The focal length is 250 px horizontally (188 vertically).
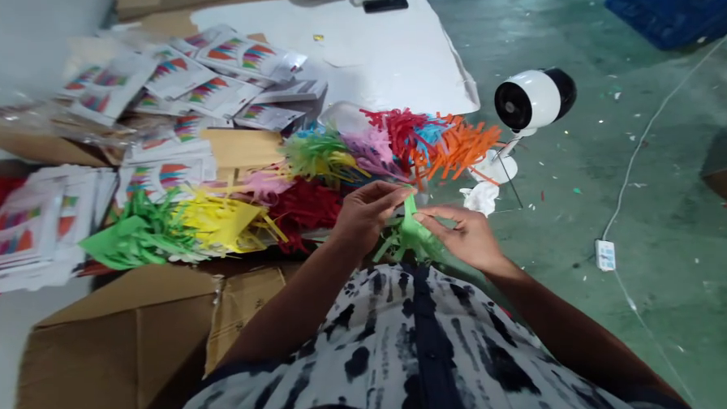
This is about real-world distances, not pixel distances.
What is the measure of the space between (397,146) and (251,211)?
0.406 m

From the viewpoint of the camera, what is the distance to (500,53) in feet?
5.364

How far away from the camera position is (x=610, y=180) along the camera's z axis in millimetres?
1379

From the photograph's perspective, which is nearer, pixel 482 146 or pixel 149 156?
pixel 482 146

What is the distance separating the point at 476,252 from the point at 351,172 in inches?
16.28

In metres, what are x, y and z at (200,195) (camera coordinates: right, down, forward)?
(-0.396, -0.034, 0.678)

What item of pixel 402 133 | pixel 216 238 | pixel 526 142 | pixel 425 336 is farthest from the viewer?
pixel 526 142

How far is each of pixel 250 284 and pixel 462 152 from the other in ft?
2.487

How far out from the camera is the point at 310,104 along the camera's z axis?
2.323ft

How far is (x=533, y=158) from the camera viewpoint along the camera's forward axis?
1509 mm

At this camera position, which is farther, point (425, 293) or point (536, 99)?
point (536, 99)

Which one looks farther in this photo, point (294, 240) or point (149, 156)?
point (149, 156)

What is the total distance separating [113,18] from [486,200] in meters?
1.533

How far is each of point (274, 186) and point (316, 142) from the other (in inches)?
6.77

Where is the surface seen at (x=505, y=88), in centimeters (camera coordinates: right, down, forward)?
(48.6, -52.6, 78.0)

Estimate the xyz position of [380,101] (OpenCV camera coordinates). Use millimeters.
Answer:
(52, -401, 714)

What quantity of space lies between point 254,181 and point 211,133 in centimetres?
18.3

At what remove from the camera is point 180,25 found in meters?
0.899

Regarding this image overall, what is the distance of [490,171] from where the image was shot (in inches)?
53.78

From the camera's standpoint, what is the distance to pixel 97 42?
2.353 feet

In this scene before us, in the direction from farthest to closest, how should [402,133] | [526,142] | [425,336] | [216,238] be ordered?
[526,142] > [216,238] > [402,133] > [425,336]

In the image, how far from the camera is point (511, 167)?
1.399 m

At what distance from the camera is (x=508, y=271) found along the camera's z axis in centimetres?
30.4
